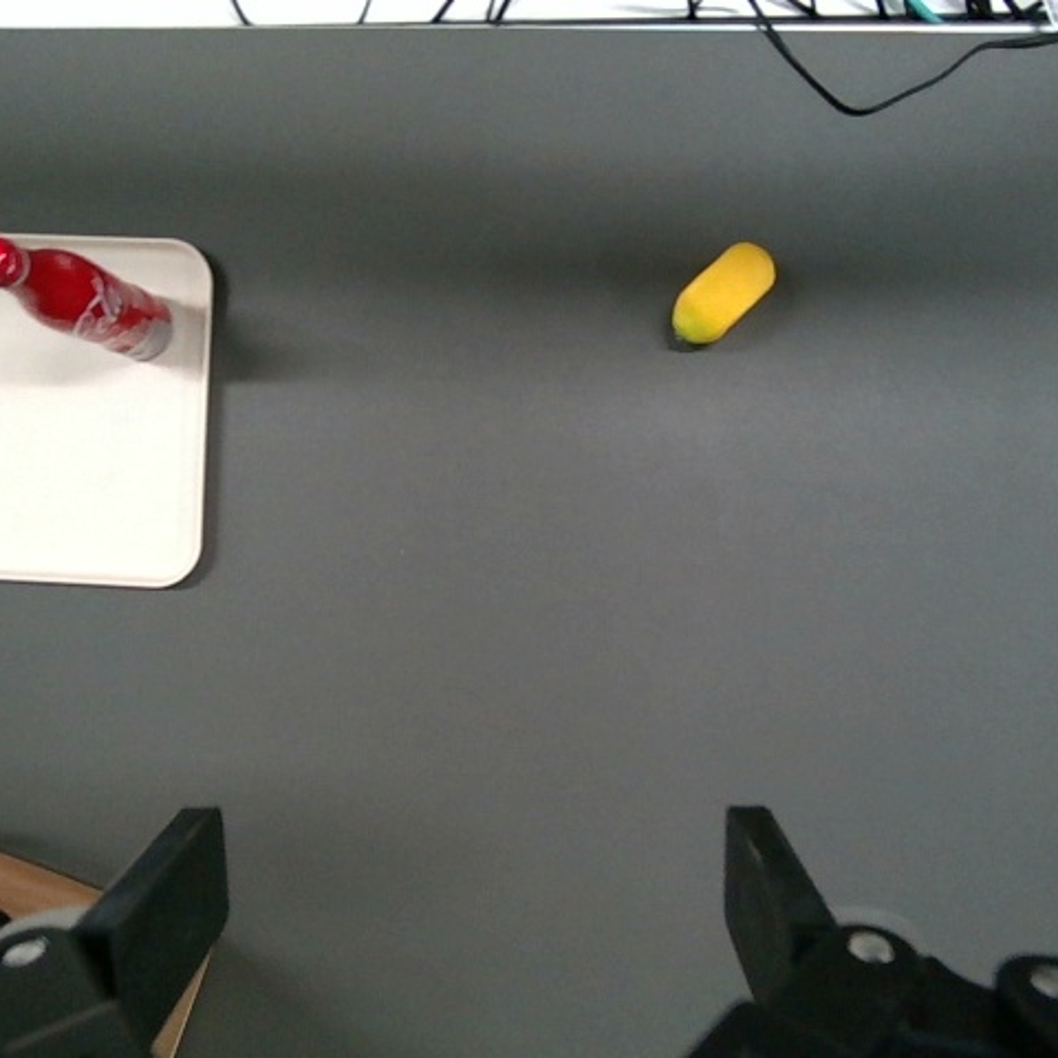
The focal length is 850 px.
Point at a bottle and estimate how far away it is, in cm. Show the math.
Location: (60, 287)
Endpoints: (49, 325), (82, 258)
Size in the image = sqrt((82 - 49)**2 + (325 - 258)**2) = 75 px
Physical size ~ 4.8 cm
Distance = focal length * physical size / size in the image = 850 * 4.8 / 75 = 54.4 cm
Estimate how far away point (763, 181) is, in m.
0.643
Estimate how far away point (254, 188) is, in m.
0.651
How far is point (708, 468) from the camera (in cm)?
64.7
